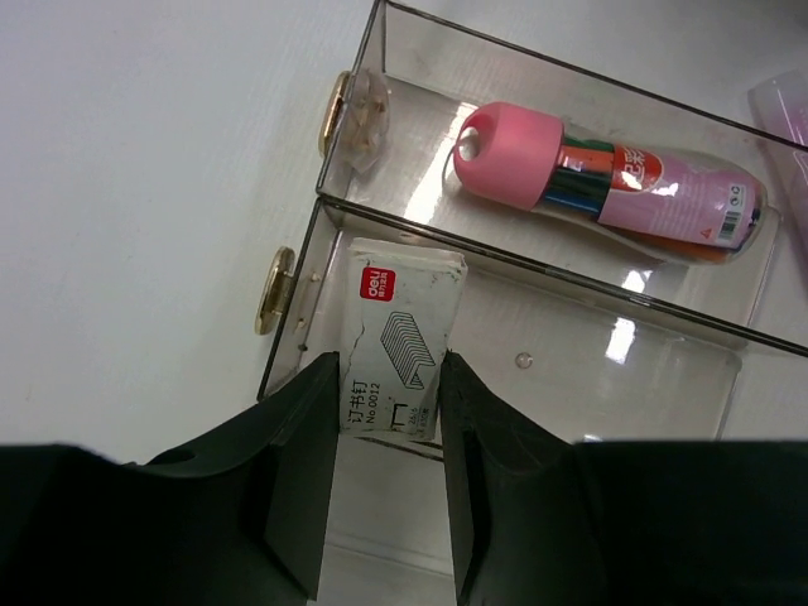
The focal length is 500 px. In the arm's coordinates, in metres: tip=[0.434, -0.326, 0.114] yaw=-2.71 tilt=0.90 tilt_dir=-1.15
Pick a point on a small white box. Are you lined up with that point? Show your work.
Small white box: pixel (402, 297)
Going straight down, the gripper lands at: (386, 365)
Error right in the image ≈ 0.005 m
Error up in the image ≈ 0.020 m
Image right, in the arm's axes = (cos(yaw), sin(yaw)) = (cos(-2.71), sin(-2.71)) = (-0.908, -0.418)
Image up, in the arm's axes = (-sin(yaw), cos(yaw)) = (0.418, -0.908)
Move = error right × image right + error up × image up = 0.005 × (-0.908, -0.418) + 0.020 × (0.418, -0.908) = (0.004, -0.020) m
New position = tip + move = (0.434, -0.326) + (0.004, -0.020) = (0.438, -0.346) m
Distance to move = √(0.004² + (-0.020)²) = 0.02040 m
Lined up (within 0.02 m)? 0.02040 ≥ 0.02, so no
